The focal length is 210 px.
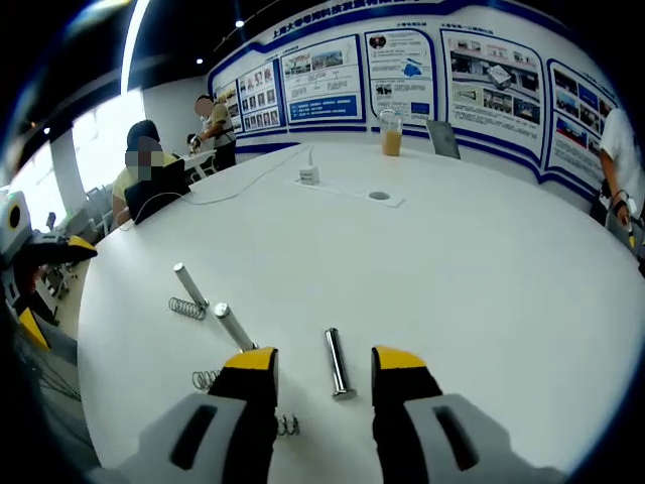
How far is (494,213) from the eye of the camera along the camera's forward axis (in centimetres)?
32.3

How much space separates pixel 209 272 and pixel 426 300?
25.9 cm

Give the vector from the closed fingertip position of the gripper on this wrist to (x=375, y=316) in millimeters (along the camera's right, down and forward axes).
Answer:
(40, -2, 55)

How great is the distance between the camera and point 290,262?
0.825 feet

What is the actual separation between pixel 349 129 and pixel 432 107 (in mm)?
987

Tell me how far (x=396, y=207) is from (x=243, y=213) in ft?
0.926

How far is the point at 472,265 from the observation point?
21.7cm

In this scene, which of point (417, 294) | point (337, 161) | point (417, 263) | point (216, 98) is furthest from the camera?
point (216, 98)

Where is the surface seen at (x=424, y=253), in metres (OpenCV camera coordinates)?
(0.123, 0.005, 0.245)

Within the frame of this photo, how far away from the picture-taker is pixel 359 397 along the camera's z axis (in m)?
0.122

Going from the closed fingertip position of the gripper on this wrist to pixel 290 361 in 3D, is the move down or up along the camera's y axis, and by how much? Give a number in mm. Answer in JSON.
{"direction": "down", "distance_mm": 27}

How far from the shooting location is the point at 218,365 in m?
0.145

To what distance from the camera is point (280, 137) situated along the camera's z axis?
279.2 centimetres

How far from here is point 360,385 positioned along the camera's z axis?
0.130 meters

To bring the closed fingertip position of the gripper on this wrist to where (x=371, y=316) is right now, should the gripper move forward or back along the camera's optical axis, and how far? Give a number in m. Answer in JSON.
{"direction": "forward", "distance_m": 0.056}

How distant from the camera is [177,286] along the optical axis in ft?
0.744

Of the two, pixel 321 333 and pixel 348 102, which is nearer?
pixel 321 333

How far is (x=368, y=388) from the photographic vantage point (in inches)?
5.01

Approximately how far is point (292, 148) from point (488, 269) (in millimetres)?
980

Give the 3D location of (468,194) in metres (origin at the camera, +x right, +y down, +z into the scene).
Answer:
(0.326, -0.128, 0.397)

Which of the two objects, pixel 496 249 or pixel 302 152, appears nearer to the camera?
pixel 496 249

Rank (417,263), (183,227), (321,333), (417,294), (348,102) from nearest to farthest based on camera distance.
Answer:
1. (321,333)
2. (417,294)
3. (417,263)
4. (183,227)
5. (348,102)

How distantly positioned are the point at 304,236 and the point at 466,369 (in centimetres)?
25.1

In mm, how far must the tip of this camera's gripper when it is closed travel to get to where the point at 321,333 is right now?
48

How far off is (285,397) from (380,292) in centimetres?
13.1

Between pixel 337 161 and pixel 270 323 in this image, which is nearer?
pixel 270 323

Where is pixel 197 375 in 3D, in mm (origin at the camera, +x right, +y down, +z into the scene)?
(-112, 109, 135)
